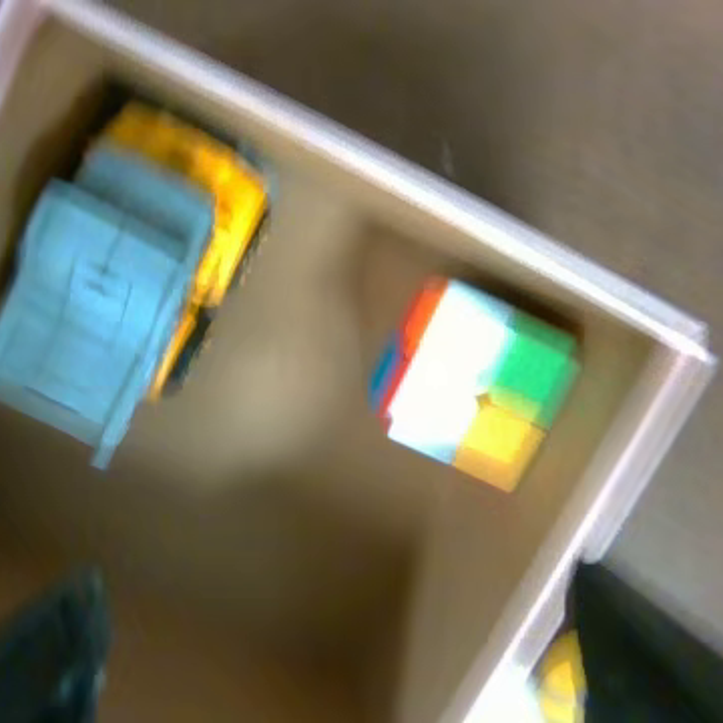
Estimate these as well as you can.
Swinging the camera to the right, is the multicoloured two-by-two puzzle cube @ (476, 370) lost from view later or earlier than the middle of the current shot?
later

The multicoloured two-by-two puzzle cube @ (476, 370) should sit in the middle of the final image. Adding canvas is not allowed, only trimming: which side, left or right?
left

